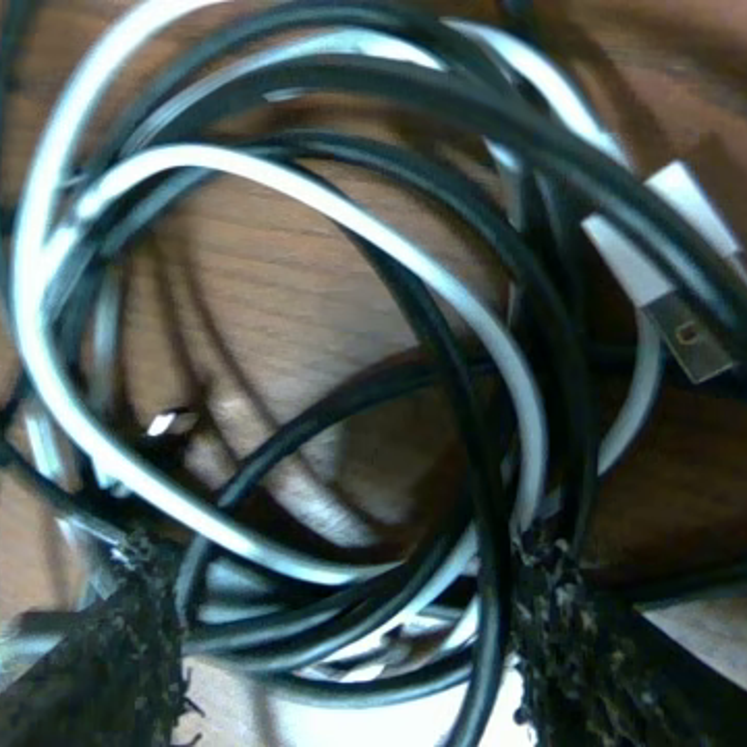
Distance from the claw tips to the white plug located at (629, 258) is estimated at 6.4 cm.
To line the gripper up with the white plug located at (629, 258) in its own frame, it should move 4.0 cm to the right and 4.8 cm up.
